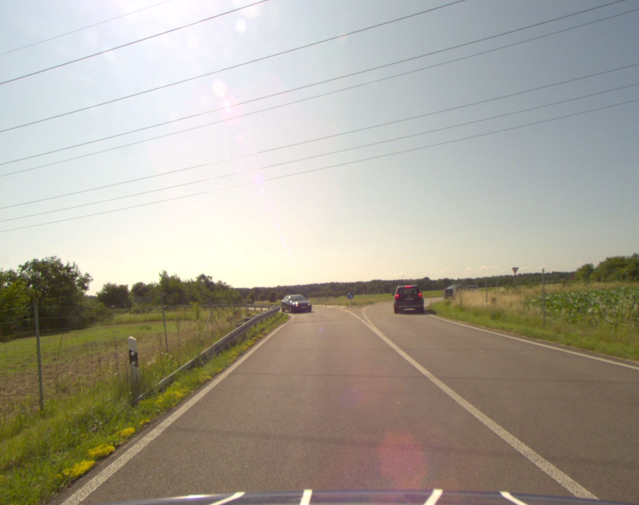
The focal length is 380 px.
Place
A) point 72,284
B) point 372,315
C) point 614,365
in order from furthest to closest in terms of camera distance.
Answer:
point 72,284 > point 372,315 > point 614,365

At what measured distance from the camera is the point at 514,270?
4378 centimetres

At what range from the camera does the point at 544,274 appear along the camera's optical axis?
13.0 m

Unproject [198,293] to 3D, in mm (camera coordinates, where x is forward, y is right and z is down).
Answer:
(72774, -23215, 8039)

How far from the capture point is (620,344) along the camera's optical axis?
9.34 meters

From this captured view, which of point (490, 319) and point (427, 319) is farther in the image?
point (427, 319)

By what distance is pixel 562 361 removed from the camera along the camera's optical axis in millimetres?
8229

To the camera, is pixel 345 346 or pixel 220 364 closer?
pixel 220 364

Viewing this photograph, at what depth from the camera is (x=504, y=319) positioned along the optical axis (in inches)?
609

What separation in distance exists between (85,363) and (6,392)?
457 cm

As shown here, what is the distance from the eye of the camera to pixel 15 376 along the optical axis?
14269 millimetres

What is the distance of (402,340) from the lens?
12.4 meters

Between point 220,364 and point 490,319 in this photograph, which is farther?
point 490,319

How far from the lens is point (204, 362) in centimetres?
863

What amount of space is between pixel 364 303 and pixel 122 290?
59.8m

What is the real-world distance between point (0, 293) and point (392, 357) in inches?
1442

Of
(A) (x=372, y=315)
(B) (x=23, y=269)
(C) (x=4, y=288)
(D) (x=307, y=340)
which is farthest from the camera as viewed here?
(B) (x=23, y=269)

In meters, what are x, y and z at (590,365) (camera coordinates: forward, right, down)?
(7.67, 5.46, 2.31)

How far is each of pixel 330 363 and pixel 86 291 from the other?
46.4 m

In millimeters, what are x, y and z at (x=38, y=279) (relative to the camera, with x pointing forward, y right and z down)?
(36320, -27188, 2664)

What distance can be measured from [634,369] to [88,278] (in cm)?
4679

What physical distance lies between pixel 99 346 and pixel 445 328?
1978cm

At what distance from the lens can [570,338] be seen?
1041 centimetres
